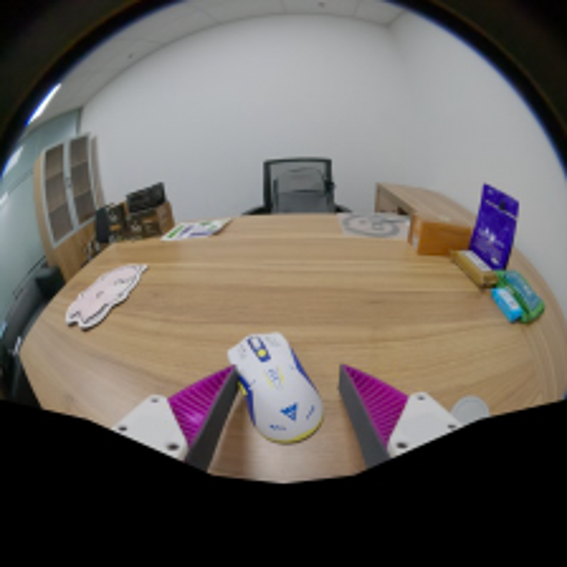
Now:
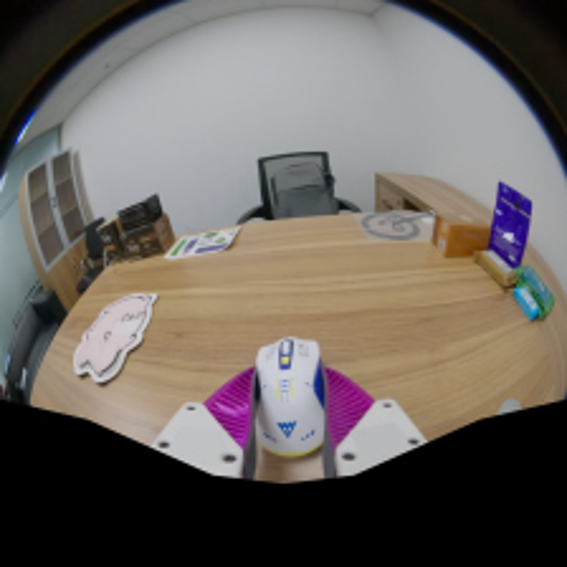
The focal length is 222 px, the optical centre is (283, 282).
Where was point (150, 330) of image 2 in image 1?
[135, 290]
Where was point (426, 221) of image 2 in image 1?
[407, 223]
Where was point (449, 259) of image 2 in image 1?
[422, 256]
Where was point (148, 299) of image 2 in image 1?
[139, 268]
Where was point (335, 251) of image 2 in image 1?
[307, 241]
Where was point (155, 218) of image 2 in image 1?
[158, 204]
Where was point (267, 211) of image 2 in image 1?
[267, 210]
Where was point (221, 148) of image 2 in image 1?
[232, 148]
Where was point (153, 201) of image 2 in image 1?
[157, 188]
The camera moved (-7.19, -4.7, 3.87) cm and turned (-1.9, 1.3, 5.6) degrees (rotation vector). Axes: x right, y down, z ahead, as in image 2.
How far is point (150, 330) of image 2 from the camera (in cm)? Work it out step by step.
Match in image 1: (135, 290)
Lens distortion: too large to triangulate
Estimated depth ~ 32.3 cm
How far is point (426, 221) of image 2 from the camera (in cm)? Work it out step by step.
Match in image 1: (407, 223)
Lens distortion: too large to triangulate
Estimated depth ~ 50.9 cm
